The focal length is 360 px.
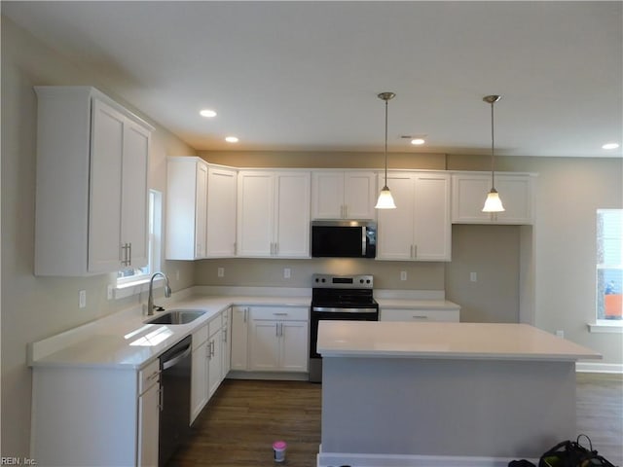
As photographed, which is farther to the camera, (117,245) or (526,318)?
(526,318)

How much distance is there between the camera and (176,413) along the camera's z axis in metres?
2.45

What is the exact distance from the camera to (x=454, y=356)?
2.17 meters

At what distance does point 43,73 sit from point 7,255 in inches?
41.6

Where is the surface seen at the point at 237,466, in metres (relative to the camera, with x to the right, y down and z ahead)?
(-0.52, 1.61, 2.47)

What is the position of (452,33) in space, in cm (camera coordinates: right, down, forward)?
(73, -104, 186)

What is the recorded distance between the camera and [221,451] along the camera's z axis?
8.68ft

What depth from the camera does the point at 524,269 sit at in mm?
4449

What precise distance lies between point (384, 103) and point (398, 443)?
98.6 inches

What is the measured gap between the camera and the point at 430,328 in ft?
9.11

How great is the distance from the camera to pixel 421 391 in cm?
246

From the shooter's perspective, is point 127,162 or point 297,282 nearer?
point 127,162

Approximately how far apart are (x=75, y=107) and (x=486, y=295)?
15.0 ft

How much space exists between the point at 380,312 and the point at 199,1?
3.27 meters

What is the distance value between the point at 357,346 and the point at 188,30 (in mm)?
2034

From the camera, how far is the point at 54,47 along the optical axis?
6.84 ft

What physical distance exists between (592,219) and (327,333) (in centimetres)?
406

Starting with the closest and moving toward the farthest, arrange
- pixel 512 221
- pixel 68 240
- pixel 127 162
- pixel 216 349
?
pixel 68 240, pixel 127 162, pixel 216 349, pixel 512 221

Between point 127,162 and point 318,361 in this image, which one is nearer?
point 127,162

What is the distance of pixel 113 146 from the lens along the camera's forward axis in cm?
220

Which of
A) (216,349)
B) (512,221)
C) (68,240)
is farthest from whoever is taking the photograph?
(512,221)

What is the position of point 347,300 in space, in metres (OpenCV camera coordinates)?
(0.42, 0.80, 4.27)

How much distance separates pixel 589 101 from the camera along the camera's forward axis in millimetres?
2746
